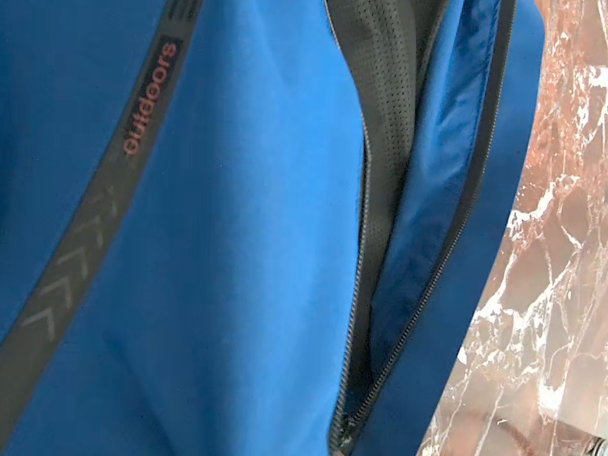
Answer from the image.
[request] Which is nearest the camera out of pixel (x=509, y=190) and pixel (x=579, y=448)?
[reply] pixel (x=509, y=190)
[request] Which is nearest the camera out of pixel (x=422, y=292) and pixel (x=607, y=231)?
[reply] pixel (x=422, y=292)
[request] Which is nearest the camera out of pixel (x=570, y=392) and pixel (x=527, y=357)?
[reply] pixel (x=527, y=357)
